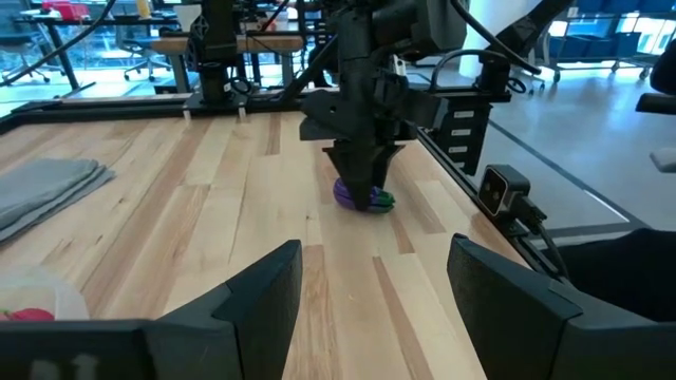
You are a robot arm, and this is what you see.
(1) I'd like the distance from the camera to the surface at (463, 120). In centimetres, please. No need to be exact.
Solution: 79 centimetres.
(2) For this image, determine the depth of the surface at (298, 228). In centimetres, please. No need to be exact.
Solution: Close to 37 centimetres.
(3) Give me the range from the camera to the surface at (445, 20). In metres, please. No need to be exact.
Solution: That's 0.30 metres.
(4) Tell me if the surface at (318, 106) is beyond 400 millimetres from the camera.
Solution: nope
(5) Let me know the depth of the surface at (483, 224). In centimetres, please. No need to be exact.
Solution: 38 centimetres, roughly.
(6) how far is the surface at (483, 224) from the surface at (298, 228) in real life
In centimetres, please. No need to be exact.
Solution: Close to 21 centimetres.
